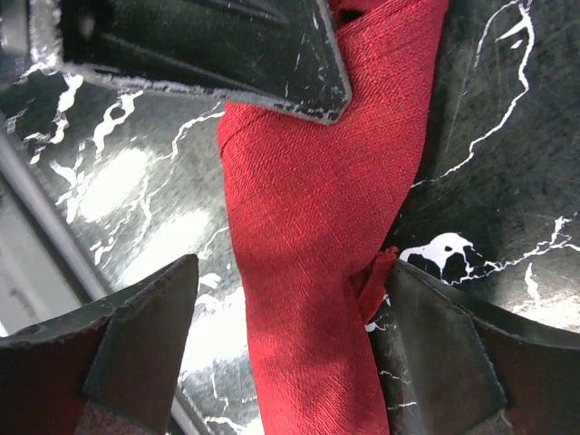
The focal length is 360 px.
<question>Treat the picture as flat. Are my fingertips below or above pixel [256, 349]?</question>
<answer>above</answer>
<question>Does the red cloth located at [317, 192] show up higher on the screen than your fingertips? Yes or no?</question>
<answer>yes</answer>
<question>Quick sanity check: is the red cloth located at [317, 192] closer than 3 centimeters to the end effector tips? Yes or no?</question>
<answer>no</answer>
